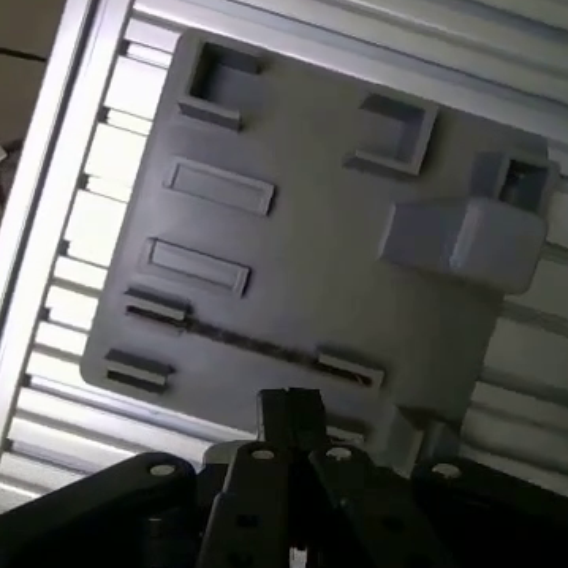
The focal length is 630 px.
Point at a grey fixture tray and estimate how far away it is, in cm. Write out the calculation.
Pixel: (291, 181)
Endpoints: (132, 203), (497, 314)
Size in pixels = sqrt((497 - 132)^2 + (314 - 203)^2) = 382 px
Actual size: about 21.4 cm
Distance = focal length * actual size / size in pixels = 630 * 21.4 / 382 = 35.3 cm
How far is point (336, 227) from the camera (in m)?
0.347
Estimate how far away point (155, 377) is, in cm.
33.0
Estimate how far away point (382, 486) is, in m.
0.104
